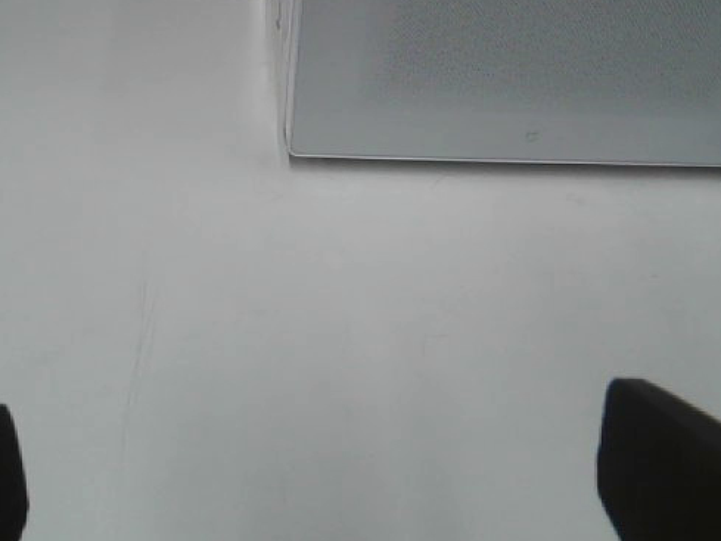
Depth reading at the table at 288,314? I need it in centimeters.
44.5 cm
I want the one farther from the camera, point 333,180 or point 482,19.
Point 333,180
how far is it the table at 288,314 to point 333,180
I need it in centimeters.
12.7 cm
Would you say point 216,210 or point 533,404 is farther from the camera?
Point 216,210
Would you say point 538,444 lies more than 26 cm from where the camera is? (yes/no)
Yes
